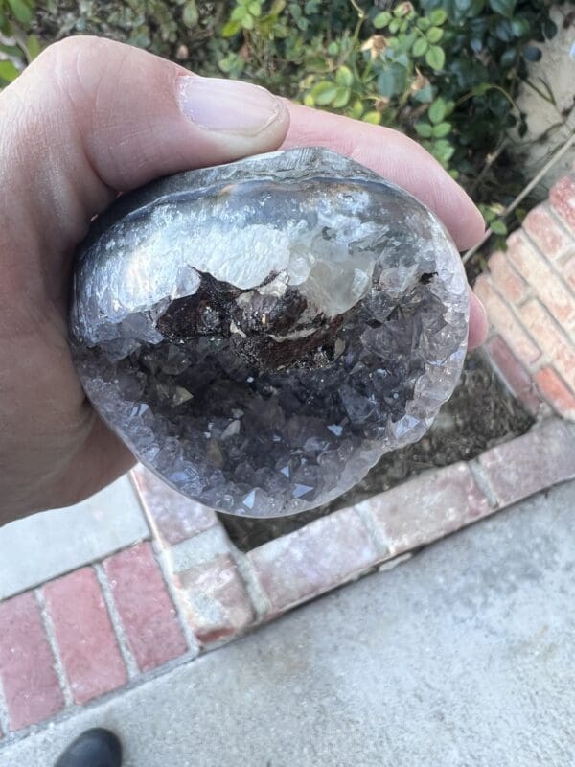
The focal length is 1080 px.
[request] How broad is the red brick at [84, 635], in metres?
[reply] Around 0.08 m
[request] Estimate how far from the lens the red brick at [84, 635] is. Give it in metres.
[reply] Around 1.57 m
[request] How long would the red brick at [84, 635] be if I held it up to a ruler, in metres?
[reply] Around 0.18 m
